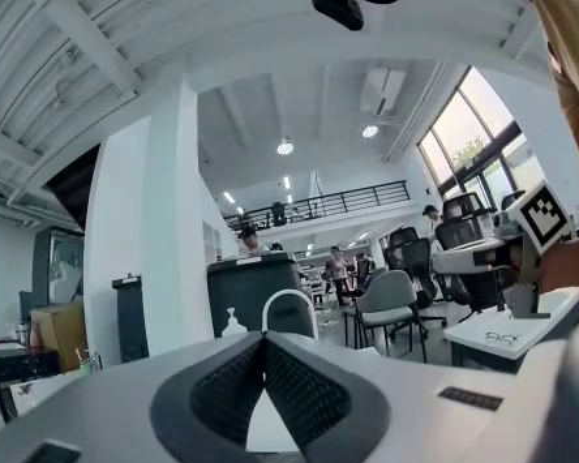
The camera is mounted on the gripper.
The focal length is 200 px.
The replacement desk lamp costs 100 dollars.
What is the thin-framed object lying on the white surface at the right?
A pair of glasses
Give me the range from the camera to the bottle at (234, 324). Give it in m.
0.75 m
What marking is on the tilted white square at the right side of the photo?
A black-and-white blocky marker pattern
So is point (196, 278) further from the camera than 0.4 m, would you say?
yes
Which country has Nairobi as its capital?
Kenya
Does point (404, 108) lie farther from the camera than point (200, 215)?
yes
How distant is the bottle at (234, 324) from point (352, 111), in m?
6.22 m
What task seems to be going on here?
A gripper is held over a white surface in a busy workspace, but the exact task isn't clear.
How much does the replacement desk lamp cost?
100 dollars
